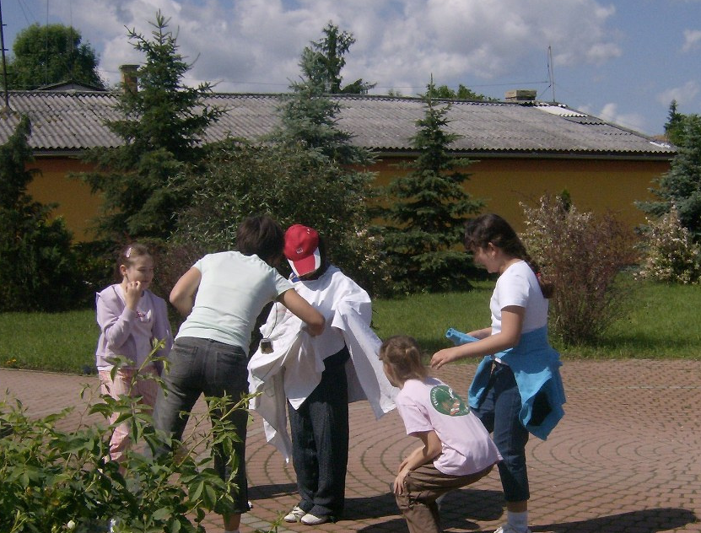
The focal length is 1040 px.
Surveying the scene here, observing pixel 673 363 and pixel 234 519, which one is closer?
pixel 234 519

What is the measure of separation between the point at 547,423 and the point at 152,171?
1824 cm

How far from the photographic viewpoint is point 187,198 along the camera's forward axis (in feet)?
67.2

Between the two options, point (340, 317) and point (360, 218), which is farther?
point (360, 218)

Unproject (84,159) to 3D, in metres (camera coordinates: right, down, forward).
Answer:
(-6.01, -2.40, 24.17)

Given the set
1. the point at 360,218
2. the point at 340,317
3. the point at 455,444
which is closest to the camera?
the point at 455,444

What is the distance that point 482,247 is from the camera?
5480 millimetres

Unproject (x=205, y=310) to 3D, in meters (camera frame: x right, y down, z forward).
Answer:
(-0.74, 0.23, 5.37)

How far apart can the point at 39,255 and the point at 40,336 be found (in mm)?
5710

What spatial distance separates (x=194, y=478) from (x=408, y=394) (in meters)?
2.39

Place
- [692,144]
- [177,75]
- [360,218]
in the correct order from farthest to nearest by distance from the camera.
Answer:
[692,144]
[177,75]
[360,218]

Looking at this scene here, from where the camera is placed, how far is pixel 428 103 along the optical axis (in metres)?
29.5

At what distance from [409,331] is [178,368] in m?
11.3

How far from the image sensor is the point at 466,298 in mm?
24194

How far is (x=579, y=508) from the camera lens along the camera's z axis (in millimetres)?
6511

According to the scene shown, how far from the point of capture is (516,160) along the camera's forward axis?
117ft

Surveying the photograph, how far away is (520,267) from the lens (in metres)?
5.37

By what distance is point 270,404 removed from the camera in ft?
20.4

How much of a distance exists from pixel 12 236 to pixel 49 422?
20819 millimetres

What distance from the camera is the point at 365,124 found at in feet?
122

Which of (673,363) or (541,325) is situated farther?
(673,363)

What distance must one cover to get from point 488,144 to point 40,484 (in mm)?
33583

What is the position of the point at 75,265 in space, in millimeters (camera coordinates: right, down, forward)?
(-6039, -12, 23320)
